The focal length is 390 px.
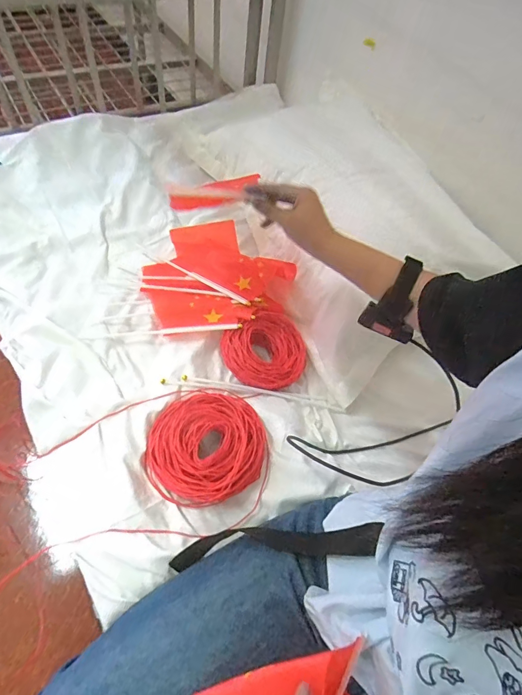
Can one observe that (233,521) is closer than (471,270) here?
Yes

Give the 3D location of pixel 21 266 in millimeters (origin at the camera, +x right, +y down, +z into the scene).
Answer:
(-449, -151, 726)

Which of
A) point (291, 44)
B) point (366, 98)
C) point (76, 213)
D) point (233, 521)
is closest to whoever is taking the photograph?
point (233, 521)

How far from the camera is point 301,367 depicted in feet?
2.195

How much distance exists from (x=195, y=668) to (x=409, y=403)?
506 mm

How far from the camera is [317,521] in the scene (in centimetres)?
47.2

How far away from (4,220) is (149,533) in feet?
2.157

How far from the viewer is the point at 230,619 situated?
401mm

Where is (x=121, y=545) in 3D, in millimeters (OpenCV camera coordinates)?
(-177, 251, 490)

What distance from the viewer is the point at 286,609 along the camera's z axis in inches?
15.79

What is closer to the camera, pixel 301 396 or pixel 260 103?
pixel 301 396

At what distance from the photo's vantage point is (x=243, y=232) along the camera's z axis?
850mm

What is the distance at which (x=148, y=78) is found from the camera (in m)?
1.254

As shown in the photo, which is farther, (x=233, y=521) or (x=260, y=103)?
(x=260, y=103)

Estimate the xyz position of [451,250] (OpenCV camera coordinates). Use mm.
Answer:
(328, -168, 668)

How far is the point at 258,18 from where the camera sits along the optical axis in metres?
1.007

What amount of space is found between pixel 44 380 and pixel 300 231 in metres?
0.446

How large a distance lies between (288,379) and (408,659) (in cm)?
42.1

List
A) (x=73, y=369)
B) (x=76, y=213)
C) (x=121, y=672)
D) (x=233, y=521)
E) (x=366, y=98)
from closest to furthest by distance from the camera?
(x=121, y=672), (x=233, y=521), (x=73, y=369), (x=76, y=213), (x=366, y=98)

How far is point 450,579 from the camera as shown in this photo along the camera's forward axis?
23.4 cm

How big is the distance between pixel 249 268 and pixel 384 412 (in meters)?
0.356

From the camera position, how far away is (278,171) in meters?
0.794

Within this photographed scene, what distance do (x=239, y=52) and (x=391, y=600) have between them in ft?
4.124
